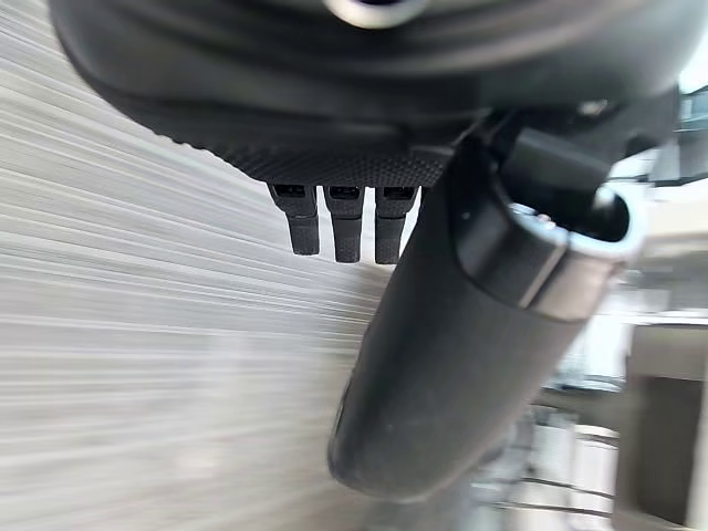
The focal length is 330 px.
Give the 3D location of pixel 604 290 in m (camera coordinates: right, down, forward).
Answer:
(0.035, 0.001, 0.049)

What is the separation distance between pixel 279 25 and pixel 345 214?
9.9cm

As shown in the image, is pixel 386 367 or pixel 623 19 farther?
pixel 386 367

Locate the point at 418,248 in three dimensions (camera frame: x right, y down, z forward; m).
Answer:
(0.009, -0.006, 0.060)

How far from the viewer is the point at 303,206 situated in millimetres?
138

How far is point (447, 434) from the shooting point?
6.8 centimetres

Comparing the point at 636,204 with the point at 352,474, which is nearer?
the point at 636,204

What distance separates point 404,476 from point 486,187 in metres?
0.07

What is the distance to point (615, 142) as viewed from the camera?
1.84 inches

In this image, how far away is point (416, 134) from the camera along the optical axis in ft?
0.17

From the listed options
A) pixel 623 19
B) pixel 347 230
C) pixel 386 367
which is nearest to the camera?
pixel 623 19

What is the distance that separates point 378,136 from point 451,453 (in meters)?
0.07

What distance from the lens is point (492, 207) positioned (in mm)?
50

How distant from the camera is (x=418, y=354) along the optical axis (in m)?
0.06

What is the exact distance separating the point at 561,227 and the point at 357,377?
0.175ft

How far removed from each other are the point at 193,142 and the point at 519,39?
0.173 feet

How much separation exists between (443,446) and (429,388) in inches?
0.64

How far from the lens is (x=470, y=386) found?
0.202ft

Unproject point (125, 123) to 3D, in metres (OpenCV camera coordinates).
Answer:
(-0.380, -0.245, 0.499)

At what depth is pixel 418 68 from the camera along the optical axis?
1.64 inches

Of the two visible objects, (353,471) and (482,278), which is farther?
(353,471)

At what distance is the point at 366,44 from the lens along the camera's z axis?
0.132 feet

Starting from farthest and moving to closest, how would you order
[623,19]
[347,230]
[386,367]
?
[347,230] → [386,367] → [623,19]
